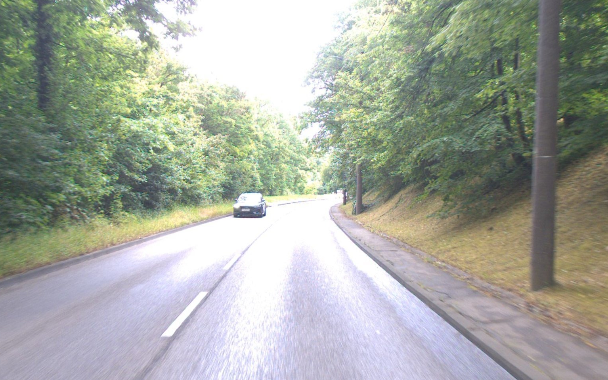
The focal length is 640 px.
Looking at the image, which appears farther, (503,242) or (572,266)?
(503,242)

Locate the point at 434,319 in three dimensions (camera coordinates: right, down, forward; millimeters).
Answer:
(1617, 1527, 7928)

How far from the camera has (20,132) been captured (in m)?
13.4

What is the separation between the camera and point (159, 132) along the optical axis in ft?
80.7

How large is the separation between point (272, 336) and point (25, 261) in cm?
642

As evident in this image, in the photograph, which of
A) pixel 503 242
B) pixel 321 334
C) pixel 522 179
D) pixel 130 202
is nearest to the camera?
pixel 321 334

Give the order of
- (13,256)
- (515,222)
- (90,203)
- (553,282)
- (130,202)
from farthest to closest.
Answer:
(130,202)
(90,203)
(515,222)
(13,256)
(553,282)

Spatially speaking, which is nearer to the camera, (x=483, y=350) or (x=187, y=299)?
(x=483, y=350)

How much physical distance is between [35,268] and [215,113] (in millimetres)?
41446

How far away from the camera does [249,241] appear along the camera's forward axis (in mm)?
19889

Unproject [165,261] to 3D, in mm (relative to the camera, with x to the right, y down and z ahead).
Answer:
(-3085, 1518, 14191)

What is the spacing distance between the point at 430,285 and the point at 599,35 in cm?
554

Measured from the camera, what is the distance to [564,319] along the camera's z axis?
7.41 metres

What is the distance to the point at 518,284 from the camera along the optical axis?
31.4 ft

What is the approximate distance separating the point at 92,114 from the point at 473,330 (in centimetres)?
1659

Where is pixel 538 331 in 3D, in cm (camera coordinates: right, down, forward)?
(245, 140, 670)

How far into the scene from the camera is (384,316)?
8.20 meters

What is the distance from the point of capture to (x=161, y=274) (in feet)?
39.4

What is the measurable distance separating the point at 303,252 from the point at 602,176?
730cm

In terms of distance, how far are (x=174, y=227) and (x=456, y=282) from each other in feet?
53.8

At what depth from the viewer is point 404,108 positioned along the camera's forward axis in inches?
857

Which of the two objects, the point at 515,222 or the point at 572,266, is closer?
the point at 572,266

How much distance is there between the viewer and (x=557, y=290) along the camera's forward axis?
856 centimetres
